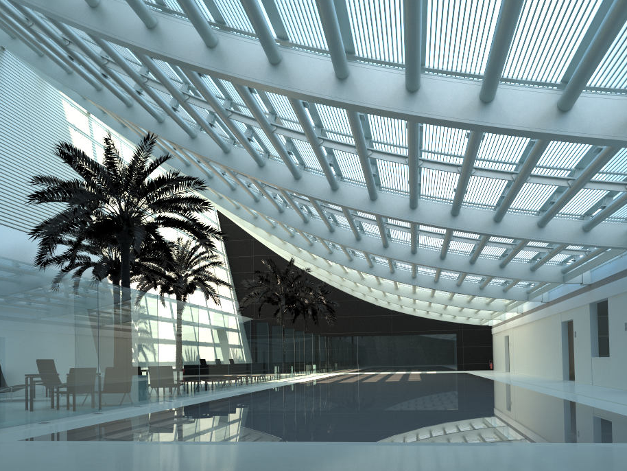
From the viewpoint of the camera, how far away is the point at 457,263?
19762 mm

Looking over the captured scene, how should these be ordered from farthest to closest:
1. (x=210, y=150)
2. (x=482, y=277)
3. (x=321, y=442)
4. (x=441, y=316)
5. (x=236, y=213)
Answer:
(x=441, y=316) > (x=236, y=213) > (x=482, y=277) > (x=210, y=150) > (x=321, y=442)

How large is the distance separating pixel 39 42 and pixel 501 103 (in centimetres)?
1162

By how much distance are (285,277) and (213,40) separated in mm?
25445

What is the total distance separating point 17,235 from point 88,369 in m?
11.6

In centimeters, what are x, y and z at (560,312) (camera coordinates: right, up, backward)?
(952, -295, -2283)

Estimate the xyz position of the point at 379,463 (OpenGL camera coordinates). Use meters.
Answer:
(0.60, -2.06, -5.20)

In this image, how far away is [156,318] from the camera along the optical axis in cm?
1464

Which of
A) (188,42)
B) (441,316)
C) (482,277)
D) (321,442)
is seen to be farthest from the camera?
(441,316)

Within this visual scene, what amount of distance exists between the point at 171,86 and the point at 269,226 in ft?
52.0

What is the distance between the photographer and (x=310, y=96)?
853cm

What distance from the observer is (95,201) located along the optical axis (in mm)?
15518

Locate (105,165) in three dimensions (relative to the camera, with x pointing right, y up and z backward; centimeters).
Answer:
(-553, 183, -1657)

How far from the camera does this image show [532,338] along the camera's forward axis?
28.4 m

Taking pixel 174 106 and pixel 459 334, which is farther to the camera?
pixel 459 334

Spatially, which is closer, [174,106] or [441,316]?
[174,106]

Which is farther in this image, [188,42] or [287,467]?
[188,42]

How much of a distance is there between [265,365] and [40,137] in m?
12.8

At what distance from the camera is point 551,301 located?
79.8ft

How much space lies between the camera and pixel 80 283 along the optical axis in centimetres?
1147

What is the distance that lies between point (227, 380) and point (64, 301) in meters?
9.68

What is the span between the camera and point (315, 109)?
36.2ft

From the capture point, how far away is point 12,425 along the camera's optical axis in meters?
9.06
